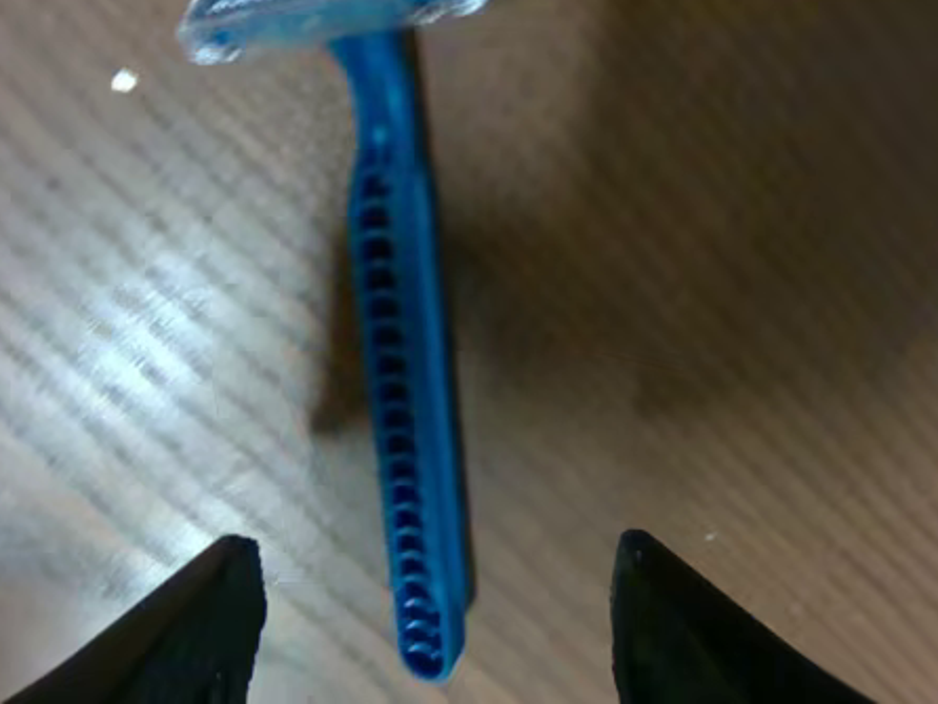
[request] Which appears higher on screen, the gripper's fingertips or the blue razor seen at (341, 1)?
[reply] The blue razor seen at (341, 1).
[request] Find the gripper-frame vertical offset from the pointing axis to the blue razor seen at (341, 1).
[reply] 7.1 cm up.
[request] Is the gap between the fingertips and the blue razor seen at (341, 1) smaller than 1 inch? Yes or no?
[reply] No.
